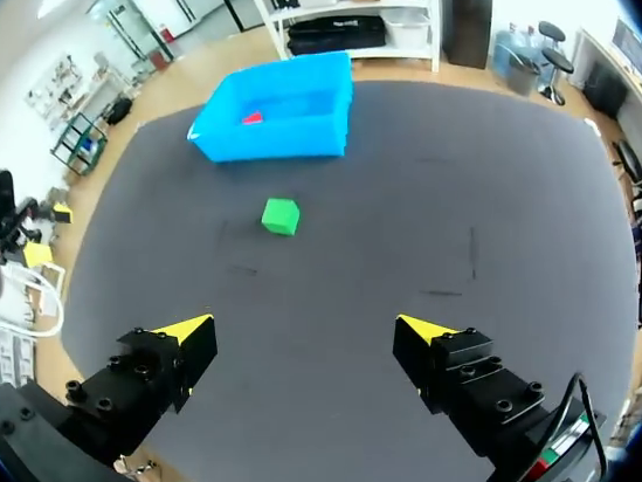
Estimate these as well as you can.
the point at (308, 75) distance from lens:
34.1 cm
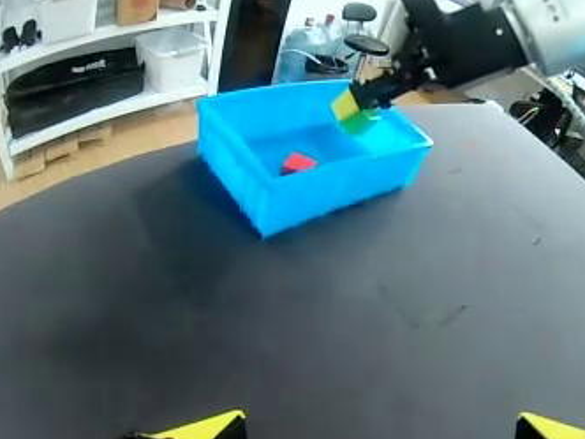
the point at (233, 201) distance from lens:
38.7 cm
